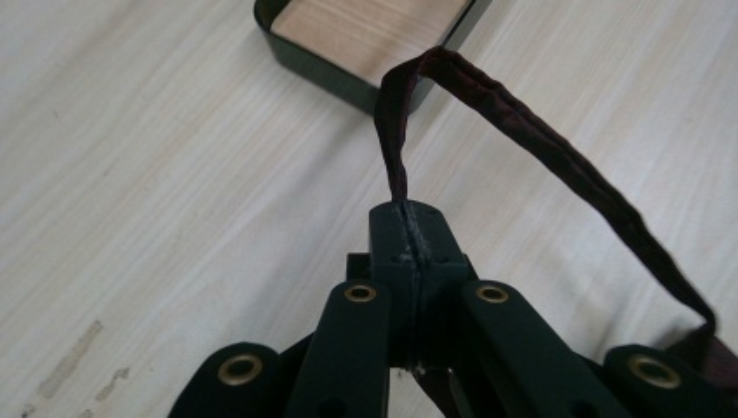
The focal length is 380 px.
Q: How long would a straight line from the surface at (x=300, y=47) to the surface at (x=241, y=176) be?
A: roughly 7.2 cm
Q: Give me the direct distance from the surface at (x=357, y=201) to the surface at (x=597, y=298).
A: Roughly 12.3 cm in a straight line.
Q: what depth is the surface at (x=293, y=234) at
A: That's 18.9 cm.
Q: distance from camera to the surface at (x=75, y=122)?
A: About 21.2 cm from the camera.
